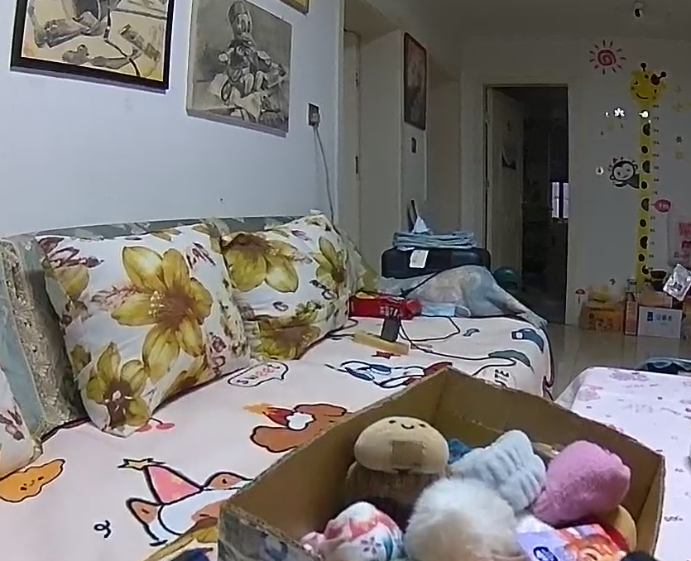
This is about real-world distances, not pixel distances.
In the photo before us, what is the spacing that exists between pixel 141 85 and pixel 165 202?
0.308 meters

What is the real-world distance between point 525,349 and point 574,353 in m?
1.806

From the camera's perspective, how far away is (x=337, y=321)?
5.435ft

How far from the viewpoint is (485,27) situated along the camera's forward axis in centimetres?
379.8

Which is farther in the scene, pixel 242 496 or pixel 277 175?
pixel 277 175

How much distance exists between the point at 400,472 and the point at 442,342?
1.323 meters

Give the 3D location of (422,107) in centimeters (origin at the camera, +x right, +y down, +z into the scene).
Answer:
(39.9, -96.9, 332.9)

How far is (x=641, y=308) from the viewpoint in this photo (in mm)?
3587

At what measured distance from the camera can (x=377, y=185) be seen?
3.031 metres

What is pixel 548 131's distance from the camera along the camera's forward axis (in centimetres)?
435.9

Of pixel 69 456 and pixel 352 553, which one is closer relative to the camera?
pixel 352 553

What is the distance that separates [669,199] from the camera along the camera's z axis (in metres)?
3.600

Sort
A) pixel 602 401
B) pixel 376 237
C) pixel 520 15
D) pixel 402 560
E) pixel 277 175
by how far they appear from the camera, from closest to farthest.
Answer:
pixel 402 560
pixel 602 401
pixel 277 175
pixel 376 237
pixel 520 15

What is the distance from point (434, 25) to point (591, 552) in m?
3.650

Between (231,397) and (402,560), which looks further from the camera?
(231,397)

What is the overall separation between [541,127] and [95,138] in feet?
12.358

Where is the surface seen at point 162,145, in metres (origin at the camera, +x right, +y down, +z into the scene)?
(-0.462, -0.355, 1.508)

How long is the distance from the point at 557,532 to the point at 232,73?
5.560 feet

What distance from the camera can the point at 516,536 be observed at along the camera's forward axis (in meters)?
0.299

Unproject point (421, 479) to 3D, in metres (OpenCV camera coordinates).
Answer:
(0.043, 0.113, 0.341)

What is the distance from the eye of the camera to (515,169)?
4448 mm

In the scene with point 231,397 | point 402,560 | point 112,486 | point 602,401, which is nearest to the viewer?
point 402,560

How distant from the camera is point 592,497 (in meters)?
0.341
